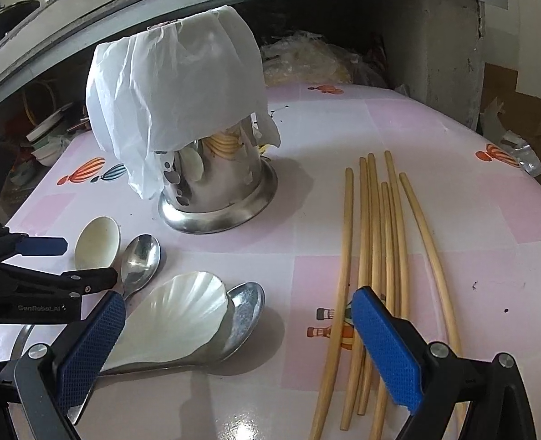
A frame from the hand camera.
real distance the surface at [399, 357] to the surface at [434, 286] ... 117 mm.
viewer distance to the pale wooden chopsticks at [375, 260] ... 185 mm.
the white shell-shaped scoop at [175, 319] distance from lens ... 171 mm.
shiny steel spoon position in the image ... [244, 305]
